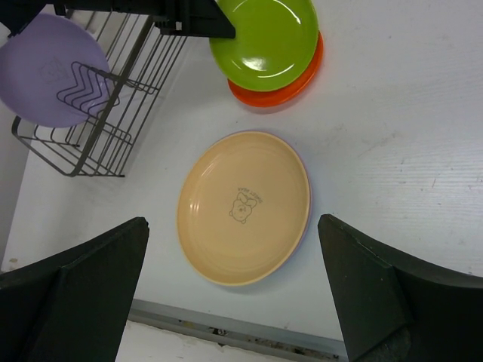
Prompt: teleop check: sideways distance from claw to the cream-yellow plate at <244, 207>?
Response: For the cream-yellow plate at <244, 207>: 0.7 centimeters to the right.

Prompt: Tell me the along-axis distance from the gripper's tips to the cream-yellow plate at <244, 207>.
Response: About 14.9 centimeters along the axis.

